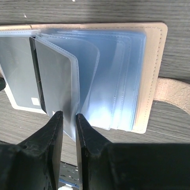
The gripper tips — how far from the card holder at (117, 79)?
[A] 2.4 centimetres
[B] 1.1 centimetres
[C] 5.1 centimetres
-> [C] 5.1 centimetres
